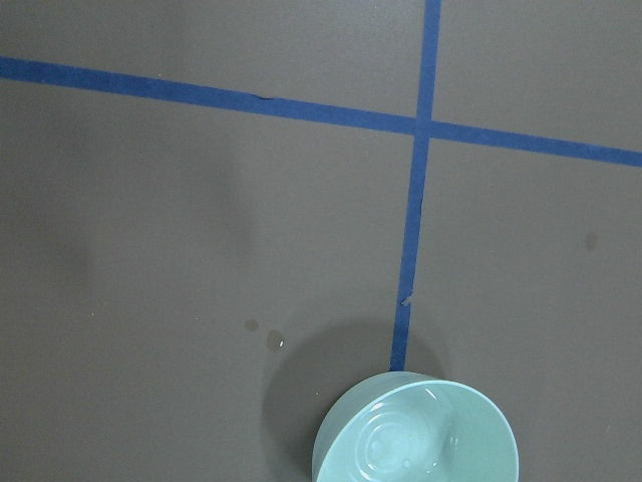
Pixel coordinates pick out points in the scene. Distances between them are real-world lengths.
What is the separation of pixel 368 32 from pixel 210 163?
0.378 ft

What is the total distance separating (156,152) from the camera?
239 millimetres

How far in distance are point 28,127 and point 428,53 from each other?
0.216 m

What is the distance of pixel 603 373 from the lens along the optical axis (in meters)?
0.327

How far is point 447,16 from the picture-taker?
0.893 feet

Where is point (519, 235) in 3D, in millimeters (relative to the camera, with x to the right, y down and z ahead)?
(127, -5, 299)

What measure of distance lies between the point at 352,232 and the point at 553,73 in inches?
6.51

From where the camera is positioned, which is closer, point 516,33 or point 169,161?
point 169,161

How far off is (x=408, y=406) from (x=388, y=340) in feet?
0.134

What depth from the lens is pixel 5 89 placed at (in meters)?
0.219

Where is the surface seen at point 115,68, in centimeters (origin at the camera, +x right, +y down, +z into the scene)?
(-10.2, -8.6, 23.0)

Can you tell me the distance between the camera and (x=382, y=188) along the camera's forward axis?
272 millimetres

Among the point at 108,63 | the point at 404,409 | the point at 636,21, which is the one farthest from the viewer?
the point at 636,21

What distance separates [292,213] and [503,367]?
0.173 meters

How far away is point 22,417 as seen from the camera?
0.235m

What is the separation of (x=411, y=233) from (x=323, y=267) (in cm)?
5.8

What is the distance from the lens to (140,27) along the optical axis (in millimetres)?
231

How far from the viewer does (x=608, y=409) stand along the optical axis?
33.2 centimetres

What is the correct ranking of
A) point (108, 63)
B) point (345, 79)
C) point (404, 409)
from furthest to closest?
point (404, 409) → point (345, 79) → point (108, 63)

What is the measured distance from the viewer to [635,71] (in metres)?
0.310

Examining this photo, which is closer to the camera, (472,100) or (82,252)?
(82,252)

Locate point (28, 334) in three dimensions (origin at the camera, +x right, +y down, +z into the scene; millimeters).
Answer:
(-146, 46, 232)

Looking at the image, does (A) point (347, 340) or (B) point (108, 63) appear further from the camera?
(A) point (347, 340)
